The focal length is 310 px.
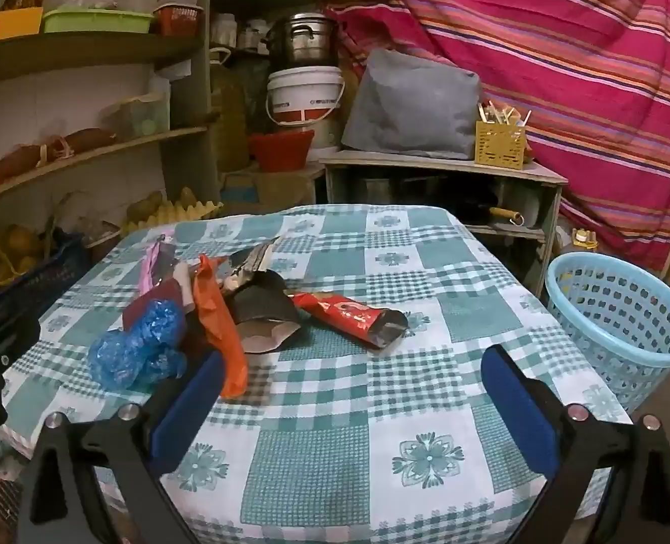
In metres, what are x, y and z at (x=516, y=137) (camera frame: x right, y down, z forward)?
(0.527, -0.387, 0.724)

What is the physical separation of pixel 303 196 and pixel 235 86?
0.581 metres

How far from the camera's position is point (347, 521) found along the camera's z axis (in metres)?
0.140

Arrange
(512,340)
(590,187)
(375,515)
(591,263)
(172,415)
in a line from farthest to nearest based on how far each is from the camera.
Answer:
(590,187) → (591,263) → (512,340) → (375,515) → (172,415)

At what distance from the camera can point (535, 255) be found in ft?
2.918

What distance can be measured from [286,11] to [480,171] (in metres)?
1.154

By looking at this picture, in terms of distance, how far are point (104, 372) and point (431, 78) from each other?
103.5cm

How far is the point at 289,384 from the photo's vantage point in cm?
24.6

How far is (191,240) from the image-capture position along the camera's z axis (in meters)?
0.554

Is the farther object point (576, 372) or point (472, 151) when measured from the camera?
point (472, 151)

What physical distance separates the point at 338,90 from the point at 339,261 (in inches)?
35.92

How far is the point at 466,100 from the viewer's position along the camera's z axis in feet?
2.539

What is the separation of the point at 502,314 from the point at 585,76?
4.086 ft

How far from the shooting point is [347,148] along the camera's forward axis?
1160mm

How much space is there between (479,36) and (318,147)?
0.792 meters

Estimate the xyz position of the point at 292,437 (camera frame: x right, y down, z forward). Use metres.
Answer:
(-0.032, 0.120, 0.199)

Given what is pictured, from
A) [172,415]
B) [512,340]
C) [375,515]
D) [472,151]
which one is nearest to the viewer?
[172,415]

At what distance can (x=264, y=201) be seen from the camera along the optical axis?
36.53 inches

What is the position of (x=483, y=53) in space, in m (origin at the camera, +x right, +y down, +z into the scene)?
(0.556, -0.825, 0.855)

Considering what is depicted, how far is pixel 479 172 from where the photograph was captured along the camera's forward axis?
774 millimetres

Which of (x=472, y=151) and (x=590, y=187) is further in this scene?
(x=590, y=187)

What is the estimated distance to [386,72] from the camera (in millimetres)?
853

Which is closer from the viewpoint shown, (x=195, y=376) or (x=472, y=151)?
(x=195, y=376)
